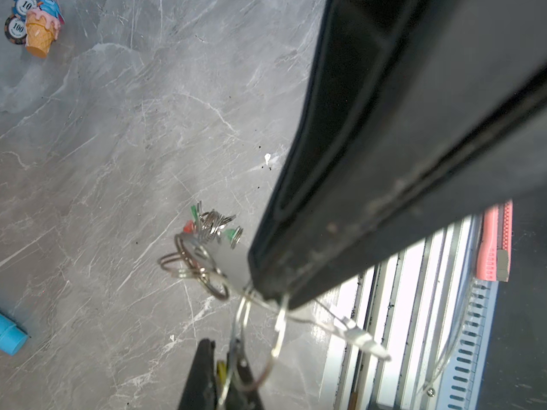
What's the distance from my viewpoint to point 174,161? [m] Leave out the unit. 0.358
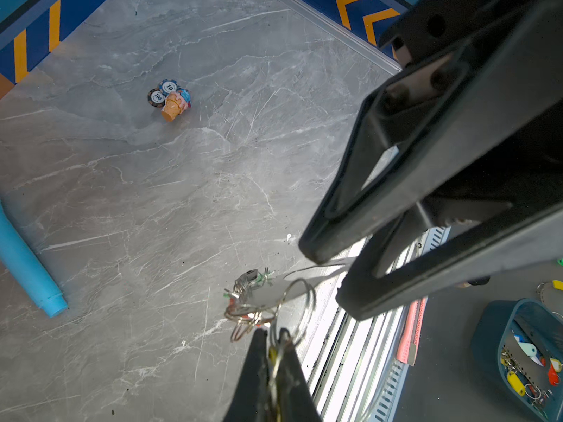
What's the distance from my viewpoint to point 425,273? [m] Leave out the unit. 0.074
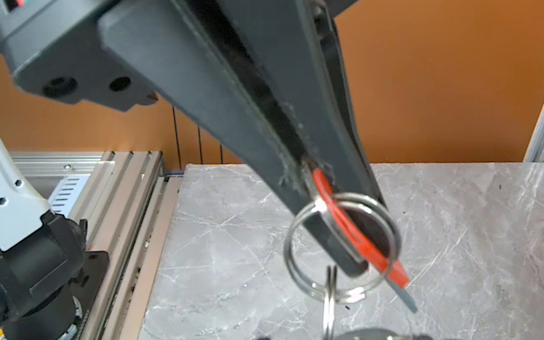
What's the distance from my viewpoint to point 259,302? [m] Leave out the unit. 0.535
